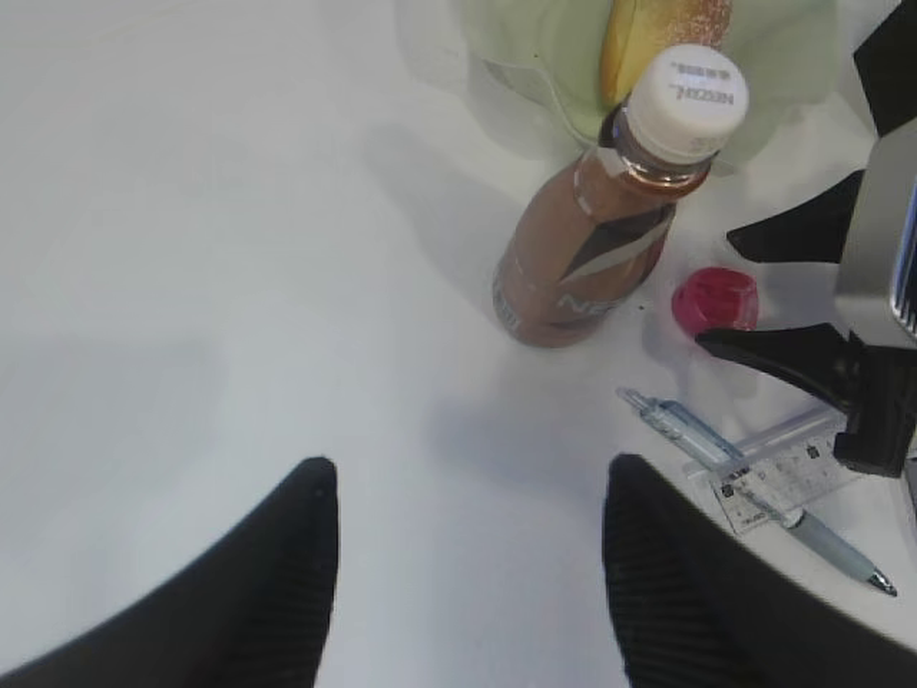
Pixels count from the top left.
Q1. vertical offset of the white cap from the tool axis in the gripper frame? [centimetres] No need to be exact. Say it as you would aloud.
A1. up by six centimetres

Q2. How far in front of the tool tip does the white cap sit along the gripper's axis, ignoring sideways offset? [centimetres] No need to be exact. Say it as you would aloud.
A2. eleven centimetres

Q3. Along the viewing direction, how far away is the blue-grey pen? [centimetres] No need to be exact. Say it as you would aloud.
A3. thirty-four centimetres

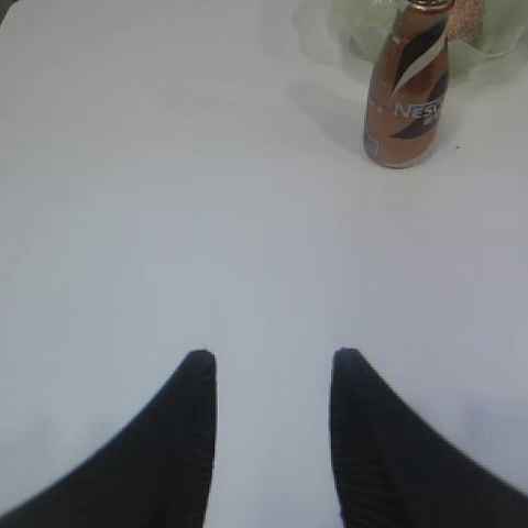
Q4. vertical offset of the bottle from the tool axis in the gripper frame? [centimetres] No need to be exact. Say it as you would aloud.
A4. up by five centimetres

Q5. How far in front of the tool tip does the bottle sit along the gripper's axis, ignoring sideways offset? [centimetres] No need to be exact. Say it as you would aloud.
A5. thirty centimetres

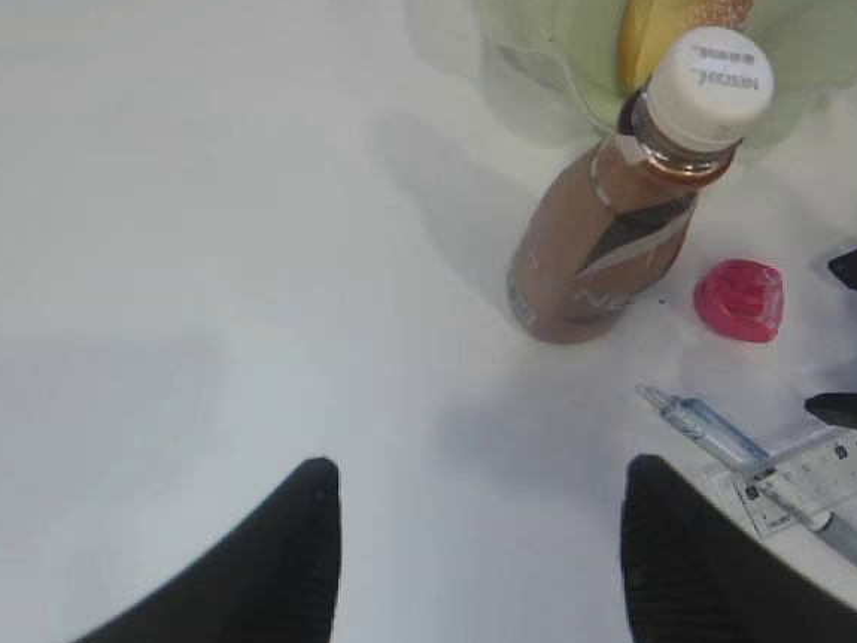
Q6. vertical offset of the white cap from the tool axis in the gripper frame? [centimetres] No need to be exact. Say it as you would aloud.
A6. up by six centimetres

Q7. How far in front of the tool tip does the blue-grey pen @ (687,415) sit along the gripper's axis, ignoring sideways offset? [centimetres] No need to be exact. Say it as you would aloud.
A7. twenty centimetres

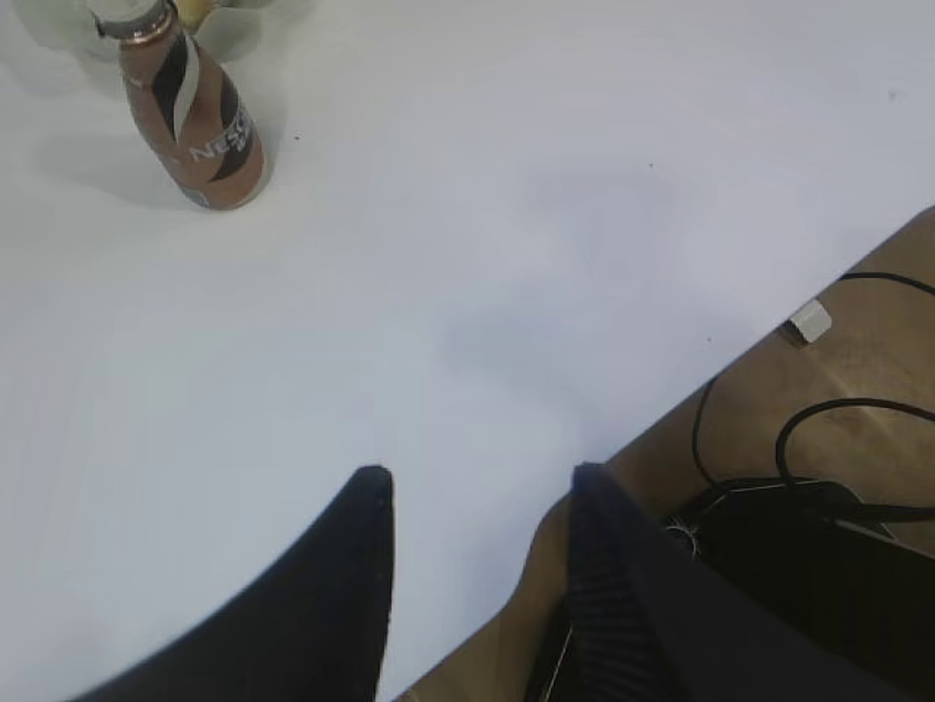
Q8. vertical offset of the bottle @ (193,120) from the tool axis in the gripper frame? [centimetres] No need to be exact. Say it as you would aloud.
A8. up by four centimetres

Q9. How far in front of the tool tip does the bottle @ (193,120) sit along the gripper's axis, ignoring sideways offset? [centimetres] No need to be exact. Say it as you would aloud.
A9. twenty-nine centimetres

